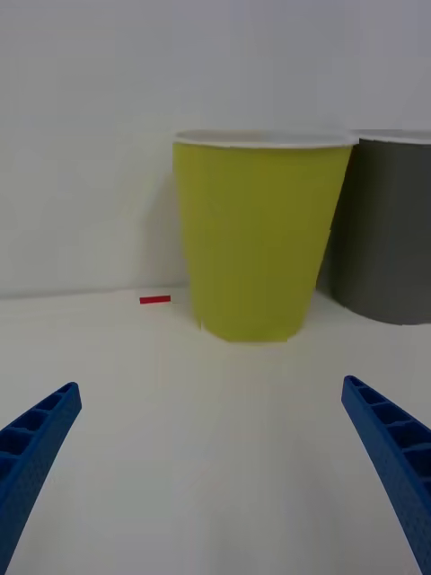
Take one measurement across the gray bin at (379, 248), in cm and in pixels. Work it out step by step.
Physical span ~ 27.4 cm
Edges: (379, 131), (379, 320)
Apparent span = 320 - 131 = 189 px
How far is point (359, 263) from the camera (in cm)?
46.4
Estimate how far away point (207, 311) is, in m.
0.441
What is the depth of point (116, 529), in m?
0.245
